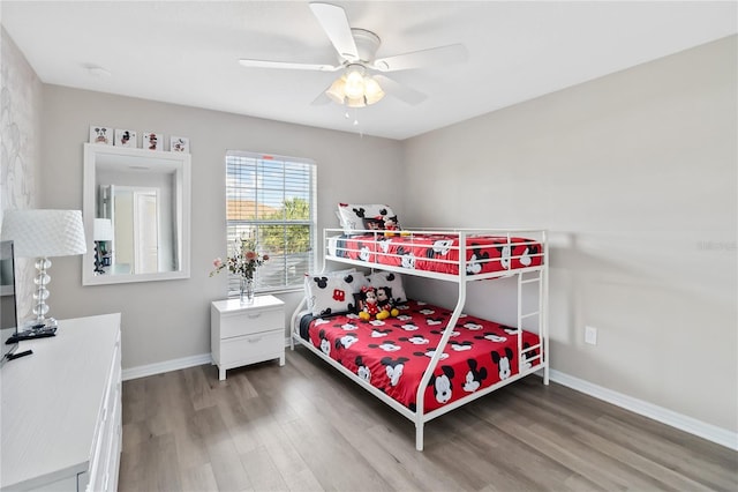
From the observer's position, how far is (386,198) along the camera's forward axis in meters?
4.38

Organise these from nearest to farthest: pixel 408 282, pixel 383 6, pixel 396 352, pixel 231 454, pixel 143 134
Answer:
pixel 383 6 → pixel 231 454 → pixel 396 352 → pixel 143 134 → pixel 408 282

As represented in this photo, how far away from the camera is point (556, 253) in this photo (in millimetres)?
2893

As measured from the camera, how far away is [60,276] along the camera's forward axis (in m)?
2.70

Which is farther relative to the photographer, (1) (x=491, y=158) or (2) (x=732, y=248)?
(1) (x=491, y=158)

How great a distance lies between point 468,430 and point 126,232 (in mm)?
3007

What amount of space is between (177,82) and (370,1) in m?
1.70

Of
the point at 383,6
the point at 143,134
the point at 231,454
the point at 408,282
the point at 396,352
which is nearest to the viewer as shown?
the point at 383,6

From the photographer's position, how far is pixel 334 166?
396cm

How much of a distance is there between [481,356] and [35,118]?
350cm

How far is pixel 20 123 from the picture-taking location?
2150mm

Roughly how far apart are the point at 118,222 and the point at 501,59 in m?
3.12

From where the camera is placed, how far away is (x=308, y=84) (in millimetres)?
2633

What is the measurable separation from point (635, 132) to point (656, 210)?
0.56m

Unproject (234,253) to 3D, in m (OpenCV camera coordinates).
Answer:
(-1.30, 0.07, 3.41)

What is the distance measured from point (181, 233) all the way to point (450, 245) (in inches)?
91.9

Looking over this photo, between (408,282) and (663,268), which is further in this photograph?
(408,282)

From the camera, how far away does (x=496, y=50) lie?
216 cm

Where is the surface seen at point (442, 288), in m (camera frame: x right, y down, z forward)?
(0.81, 0.47, 3.91)

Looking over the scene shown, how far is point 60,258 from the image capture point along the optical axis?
2686mm

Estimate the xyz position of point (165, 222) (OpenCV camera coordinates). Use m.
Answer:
(-1.77, -0.21, 3.06)

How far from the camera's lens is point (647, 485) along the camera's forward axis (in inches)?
69.7
